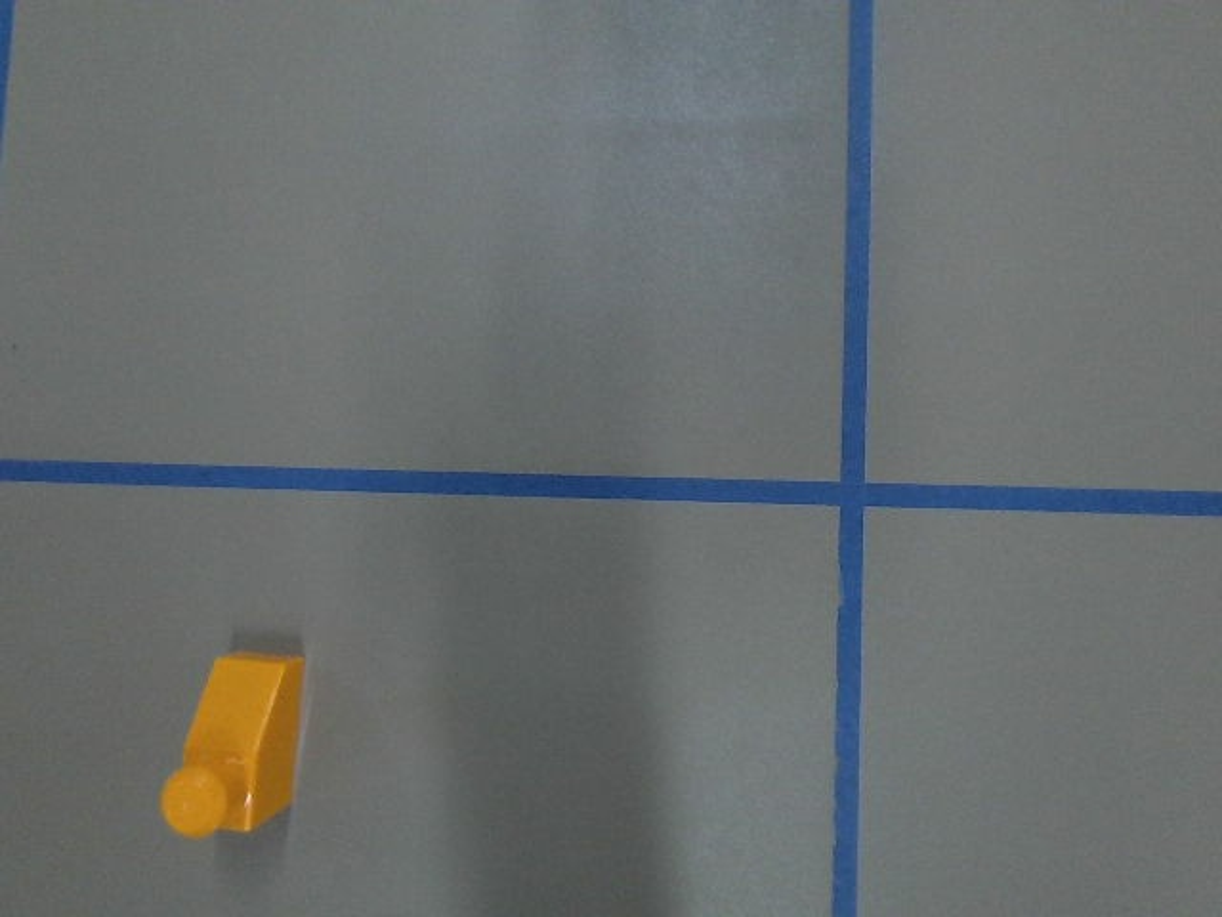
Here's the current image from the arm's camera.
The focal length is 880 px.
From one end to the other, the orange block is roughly 68 millimeters.
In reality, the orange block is 44 millimeters wide.
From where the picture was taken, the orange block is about 341 millimeters away.
